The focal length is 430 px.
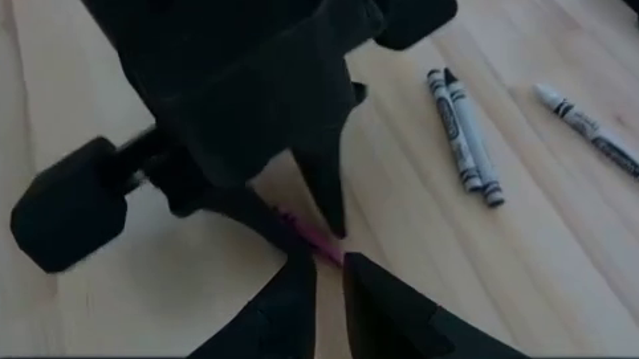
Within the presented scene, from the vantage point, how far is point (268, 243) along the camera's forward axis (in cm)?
21.9

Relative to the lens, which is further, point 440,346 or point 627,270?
point 627,270

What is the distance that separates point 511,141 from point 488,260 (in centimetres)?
7.3

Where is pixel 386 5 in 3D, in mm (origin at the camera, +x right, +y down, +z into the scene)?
(26, -67, 172)

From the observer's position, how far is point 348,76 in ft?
0.437

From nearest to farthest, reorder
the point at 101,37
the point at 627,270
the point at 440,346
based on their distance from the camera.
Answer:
the point at 440,346 < the point at 627,270 < the point at 101,37

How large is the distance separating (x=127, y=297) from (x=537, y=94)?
0.833ft

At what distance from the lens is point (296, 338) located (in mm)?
63

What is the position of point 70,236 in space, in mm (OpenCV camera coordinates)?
(-93, 21, 154)

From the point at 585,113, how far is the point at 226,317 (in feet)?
0.753

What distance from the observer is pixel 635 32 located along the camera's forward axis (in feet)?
0.940

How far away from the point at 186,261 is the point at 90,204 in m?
0.072

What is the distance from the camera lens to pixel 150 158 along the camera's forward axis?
166 mm

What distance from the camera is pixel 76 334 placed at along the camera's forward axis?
198 mm

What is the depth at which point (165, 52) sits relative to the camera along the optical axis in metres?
0.128

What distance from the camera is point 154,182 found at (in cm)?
16.7

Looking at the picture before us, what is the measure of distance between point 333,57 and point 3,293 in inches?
8.11

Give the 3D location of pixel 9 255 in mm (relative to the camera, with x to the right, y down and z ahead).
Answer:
(-164, 40, 217)

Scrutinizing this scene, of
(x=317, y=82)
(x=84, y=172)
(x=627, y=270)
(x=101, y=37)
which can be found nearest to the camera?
(x=317, y=82)

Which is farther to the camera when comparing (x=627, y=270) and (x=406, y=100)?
(x=406, y=100)

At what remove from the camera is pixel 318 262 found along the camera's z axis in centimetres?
21.6

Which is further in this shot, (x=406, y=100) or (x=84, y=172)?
(x=406, y=100)

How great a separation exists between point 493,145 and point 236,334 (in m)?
0.220
